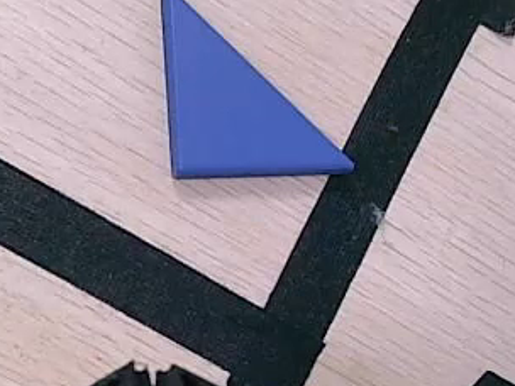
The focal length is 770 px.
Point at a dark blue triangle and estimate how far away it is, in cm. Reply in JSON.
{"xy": [234, 100], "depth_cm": 19.4}
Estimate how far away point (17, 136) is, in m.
0.190
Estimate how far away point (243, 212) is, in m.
0.201
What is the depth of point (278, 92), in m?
0.196
